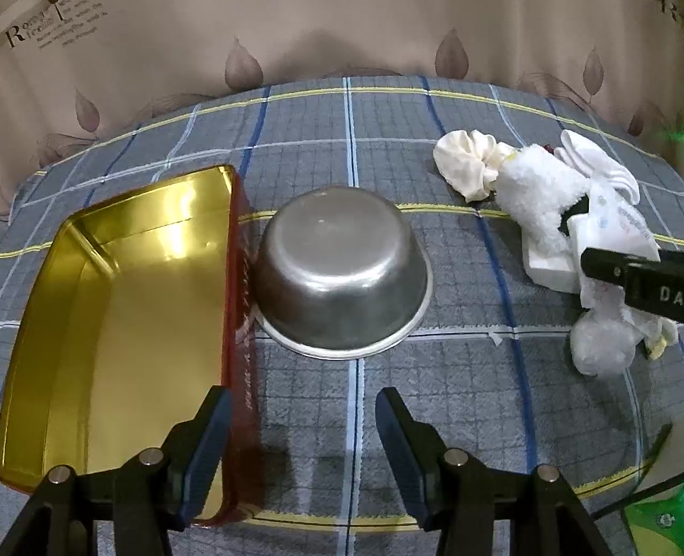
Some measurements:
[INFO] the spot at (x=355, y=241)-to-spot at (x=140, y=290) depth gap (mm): 36
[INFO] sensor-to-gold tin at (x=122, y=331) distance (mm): 203
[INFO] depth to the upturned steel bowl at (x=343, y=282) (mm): 175
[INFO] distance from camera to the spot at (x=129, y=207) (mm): 236
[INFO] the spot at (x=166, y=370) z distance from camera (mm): 186
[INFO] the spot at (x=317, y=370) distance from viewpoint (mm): 186
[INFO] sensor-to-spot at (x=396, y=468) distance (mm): 85
